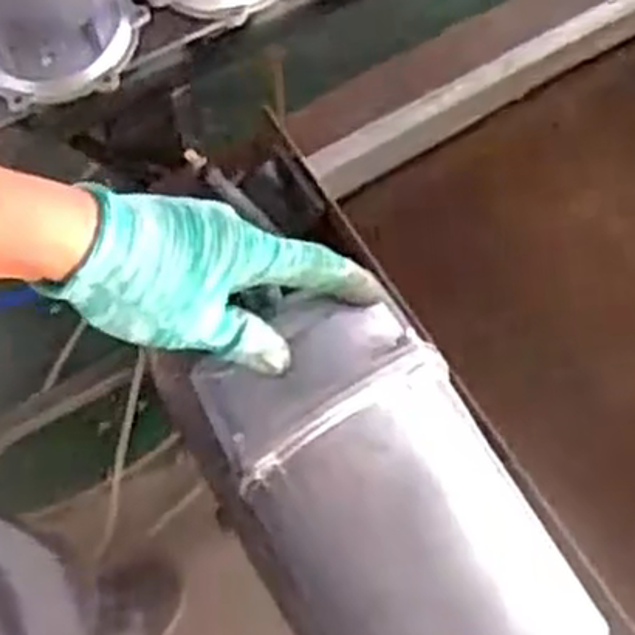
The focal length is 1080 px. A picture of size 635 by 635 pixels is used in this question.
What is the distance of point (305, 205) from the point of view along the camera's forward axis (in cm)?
73.6

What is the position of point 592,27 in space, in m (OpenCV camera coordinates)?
(0.220, -0.232, 0.839)

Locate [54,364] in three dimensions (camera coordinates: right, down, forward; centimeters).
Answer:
(-32.6, 5.6, 135.3)

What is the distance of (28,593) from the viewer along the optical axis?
1.639 feet

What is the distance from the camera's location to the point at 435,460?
0.557 meters

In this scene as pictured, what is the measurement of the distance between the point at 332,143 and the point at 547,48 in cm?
20.1

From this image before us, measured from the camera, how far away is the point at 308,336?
57.7 cm

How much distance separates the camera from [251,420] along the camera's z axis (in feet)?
1.904

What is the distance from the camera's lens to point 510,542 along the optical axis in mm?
564

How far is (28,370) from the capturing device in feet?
4.432

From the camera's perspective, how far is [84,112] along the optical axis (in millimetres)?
869

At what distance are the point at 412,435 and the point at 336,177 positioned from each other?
299 mm

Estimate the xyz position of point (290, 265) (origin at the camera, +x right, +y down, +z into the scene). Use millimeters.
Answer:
(-14, -28, 562)

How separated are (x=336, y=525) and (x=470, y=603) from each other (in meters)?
0.078

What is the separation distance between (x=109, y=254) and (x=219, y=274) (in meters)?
0.059

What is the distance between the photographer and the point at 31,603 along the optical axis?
1.631 ft

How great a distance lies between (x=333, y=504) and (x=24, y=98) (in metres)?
0.414

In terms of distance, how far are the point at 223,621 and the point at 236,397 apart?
962 mm
